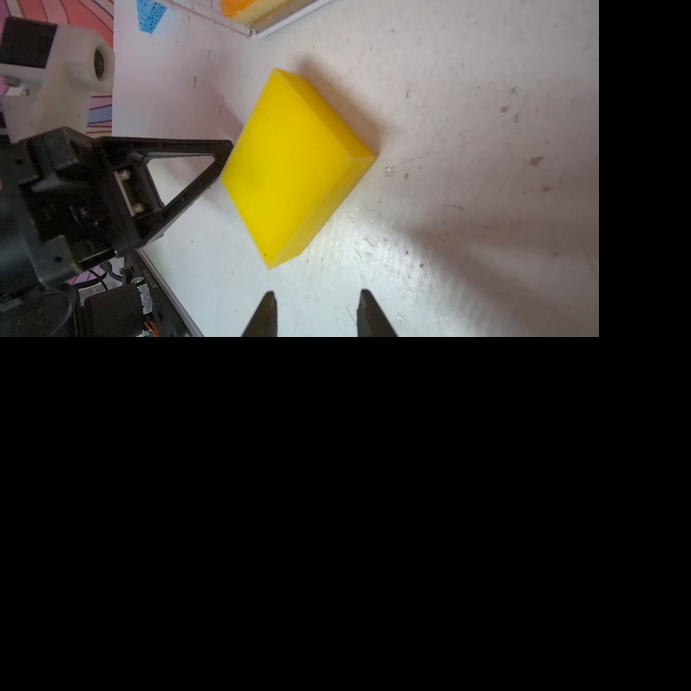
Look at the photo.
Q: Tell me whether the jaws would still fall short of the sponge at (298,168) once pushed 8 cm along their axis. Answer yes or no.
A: No
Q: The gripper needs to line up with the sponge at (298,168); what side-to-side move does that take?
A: Something like 0.6 cm left.
